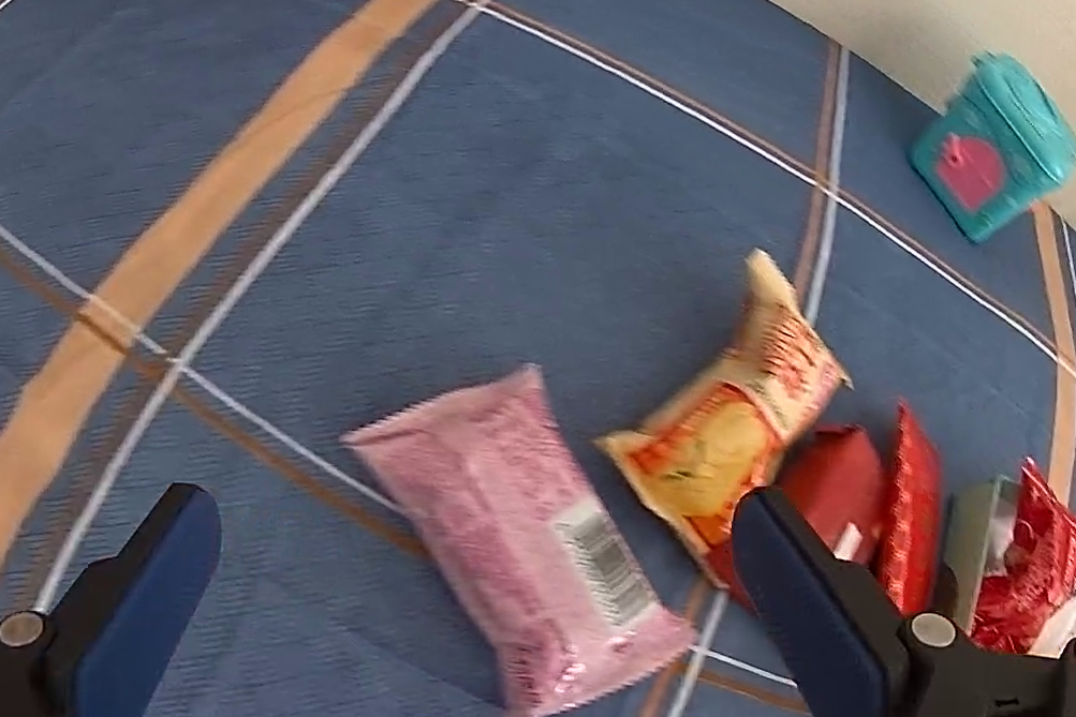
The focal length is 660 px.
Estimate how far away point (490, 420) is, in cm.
18.8
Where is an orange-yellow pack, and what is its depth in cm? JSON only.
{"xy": [716, 442], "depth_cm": 19.3}
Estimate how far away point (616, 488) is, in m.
0.215
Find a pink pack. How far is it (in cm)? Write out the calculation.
Position in the image: (476, 465)
Edges: (449, 582), (598, 498)
Size in pixels = √((598 − 449)² + (582 − 498)²) = 171 px
True size ≈ 4.9 cm
Depth = focal length × true size ÷ size in pixels = 660 × 4.9 ÷ 171 = 18.9 cm
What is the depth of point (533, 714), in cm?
16.0
